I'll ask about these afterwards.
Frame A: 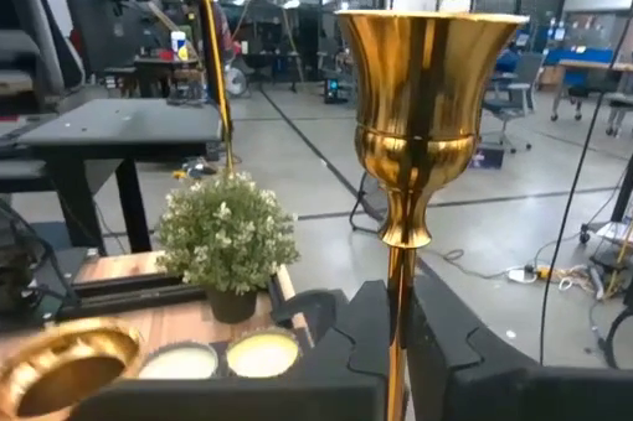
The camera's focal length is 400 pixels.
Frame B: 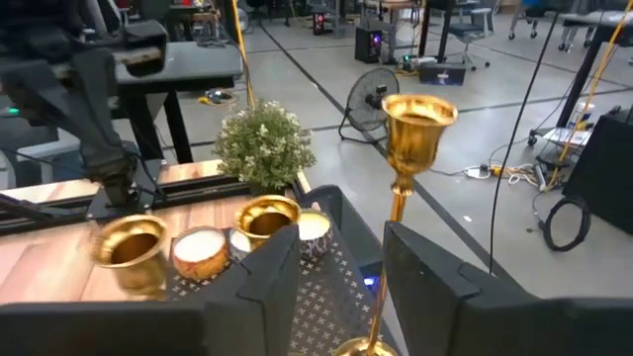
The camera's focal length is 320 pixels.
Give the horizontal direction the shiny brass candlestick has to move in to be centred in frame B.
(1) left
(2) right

(2)

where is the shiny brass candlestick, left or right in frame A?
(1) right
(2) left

(1)

